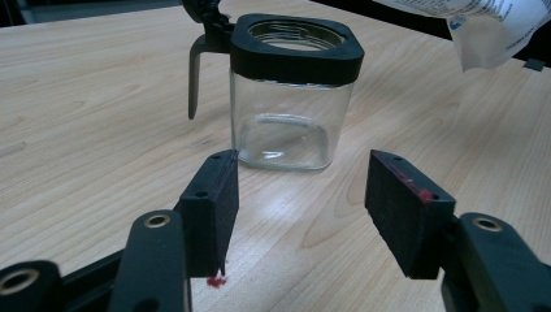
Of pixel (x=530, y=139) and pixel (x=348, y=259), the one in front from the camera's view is pixel (x=348, y=259).
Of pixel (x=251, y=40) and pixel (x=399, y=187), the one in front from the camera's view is pixel (x=399, y=187).
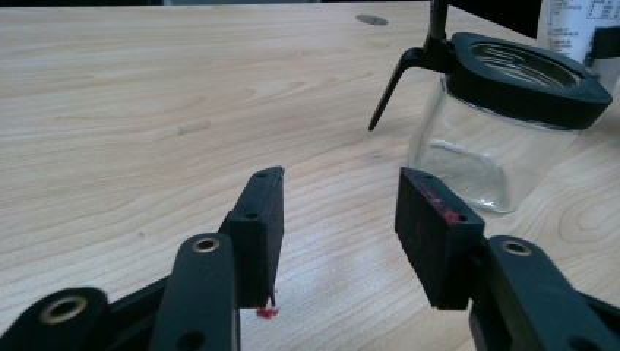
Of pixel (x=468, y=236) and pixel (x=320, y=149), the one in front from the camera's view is pixel (x=468, y=236).
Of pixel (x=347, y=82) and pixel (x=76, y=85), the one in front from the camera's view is pixel (x=76, y=85).
